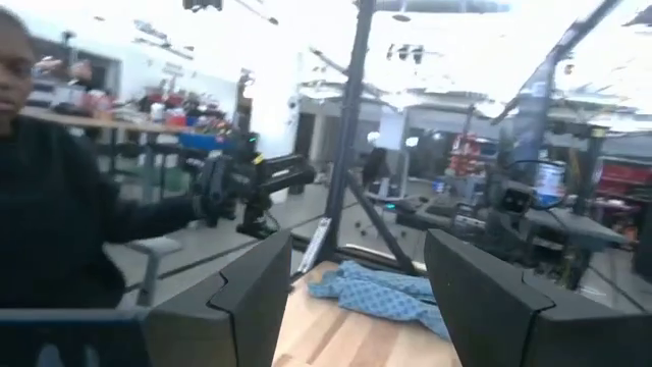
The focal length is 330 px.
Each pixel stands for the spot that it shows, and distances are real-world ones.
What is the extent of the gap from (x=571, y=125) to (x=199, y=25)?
4.531m

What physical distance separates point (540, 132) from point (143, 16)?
462.2cm

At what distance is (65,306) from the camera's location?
59.1 centimetres

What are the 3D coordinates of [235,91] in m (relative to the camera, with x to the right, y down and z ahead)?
(-1.349, -1.395, 4.858)

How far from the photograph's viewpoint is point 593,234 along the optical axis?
1051mm

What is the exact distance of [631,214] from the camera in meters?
3.993

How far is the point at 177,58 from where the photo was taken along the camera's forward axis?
4.453 meters

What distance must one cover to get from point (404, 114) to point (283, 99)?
1659 millimetres

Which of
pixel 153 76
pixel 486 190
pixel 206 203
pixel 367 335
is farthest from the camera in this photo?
pixel 153 76

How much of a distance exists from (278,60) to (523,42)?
303.2cm

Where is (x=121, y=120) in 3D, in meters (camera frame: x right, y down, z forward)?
(-1.913, -0.605, 3.046)

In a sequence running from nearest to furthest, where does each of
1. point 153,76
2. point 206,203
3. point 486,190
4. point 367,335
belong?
point 367,335
point 486,190
point 206,203
point 153,76

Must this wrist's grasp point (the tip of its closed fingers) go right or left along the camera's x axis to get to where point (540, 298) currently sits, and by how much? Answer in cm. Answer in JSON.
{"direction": "right", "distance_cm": 3.0}

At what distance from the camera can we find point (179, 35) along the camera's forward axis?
4371mm

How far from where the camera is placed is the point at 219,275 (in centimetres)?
7.2

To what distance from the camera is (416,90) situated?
4241 mm

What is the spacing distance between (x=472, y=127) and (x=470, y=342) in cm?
449.7

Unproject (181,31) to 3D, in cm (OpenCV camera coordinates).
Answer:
(-194.1, -206.4, 436.9)

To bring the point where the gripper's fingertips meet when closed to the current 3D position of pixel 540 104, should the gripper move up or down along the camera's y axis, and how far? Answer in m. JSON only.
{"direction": "up", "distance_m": 0.365}

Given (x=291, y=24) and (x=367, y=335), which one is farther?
(x=291, y=24)

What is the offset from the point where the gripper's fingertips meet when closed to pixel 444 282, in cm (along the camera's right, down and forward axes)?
(2.2, 0.8, -1.8)

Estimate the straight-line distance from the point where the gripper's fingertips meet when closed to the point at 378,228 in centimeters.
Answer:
70.8

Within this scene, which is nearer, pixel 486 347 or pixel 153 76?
pixel 486 347

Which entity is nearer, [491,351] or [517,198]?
[491,351]

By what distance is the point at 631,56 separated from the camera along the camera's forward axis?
3536 mm

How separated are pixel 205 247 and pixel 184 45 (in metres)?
2.942

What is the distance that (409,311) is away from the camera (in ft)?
1.929
